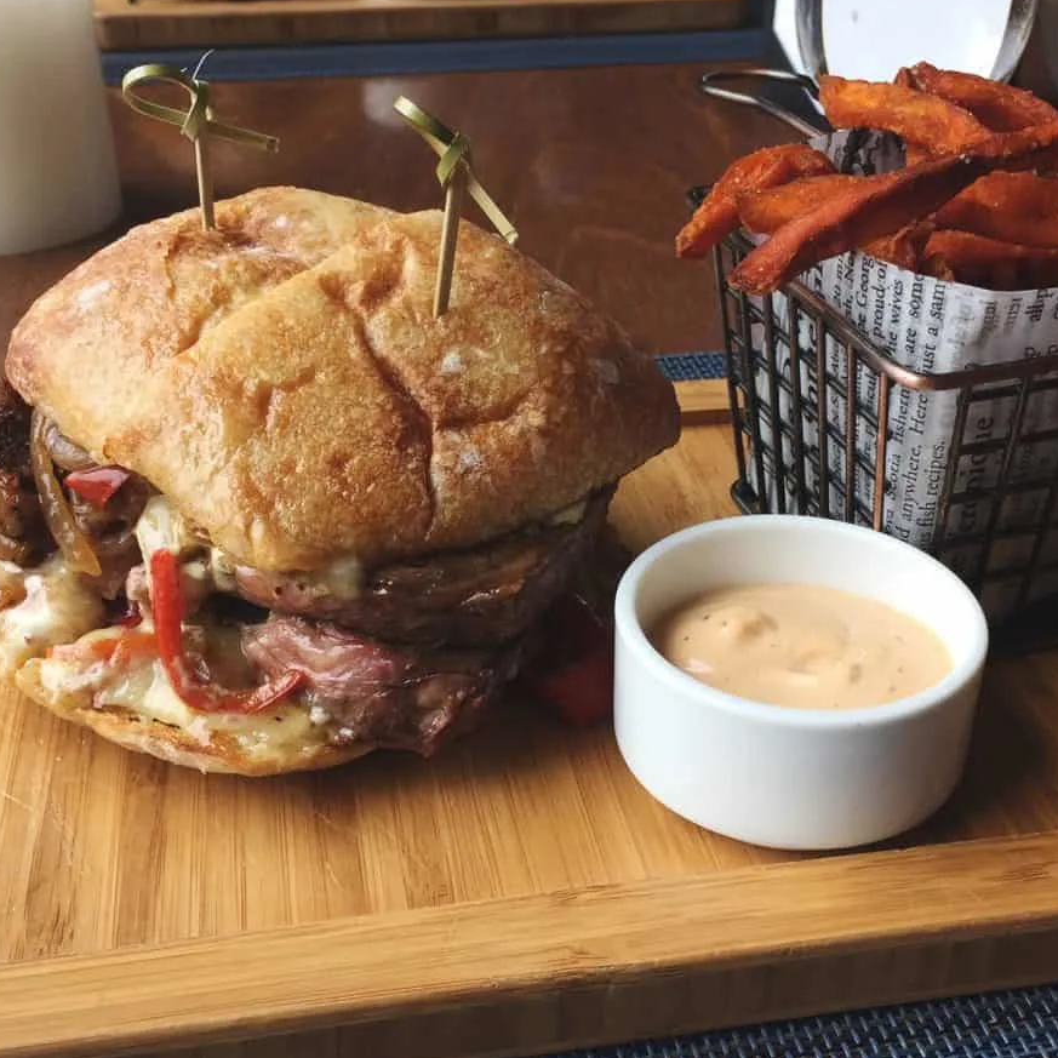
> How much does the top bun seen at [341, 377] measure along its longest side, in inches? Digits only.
4.7
